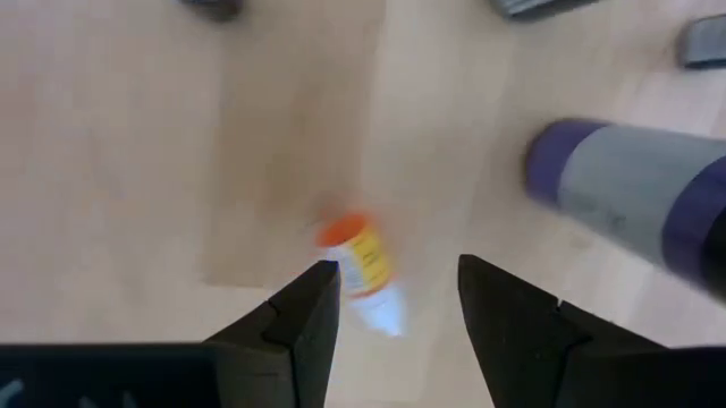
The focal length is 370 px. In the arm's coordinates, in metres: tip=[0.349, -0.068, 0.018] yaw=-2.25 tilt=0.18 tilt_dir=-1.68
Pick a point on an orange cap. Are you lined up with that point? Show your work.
Orange cap: pixel (344, 229)
Where the gripper would land: (388, 245)
Offset right in the image ≈ -0.015 m
Offset up in the image ≈ 0.008 m
Image right, in the arm's axes = (cos(yaw), sin(yaw)) = (cos(-2.25), sin(-2.25)) = (-0.628, -0.778)
Image up, in the arm's axes = (-sin(yaw), cos(yaw)) = (0.778, -0.628)
Move = offset right × image right + offset up × image up = -0.015 × (-0.628, -0.778) + 0.008 × (0.778, -0.628) = (0.016, 0.007) m
New position = tip + move = (0.349, -0.068) + (0.016, 0.007) = (0.365, -0.061) m
Length of the move = √(0.016² + 0.007²) = 0.017 m
Lined up (within 0.02 m)? 0.017 < 0.02, so yes
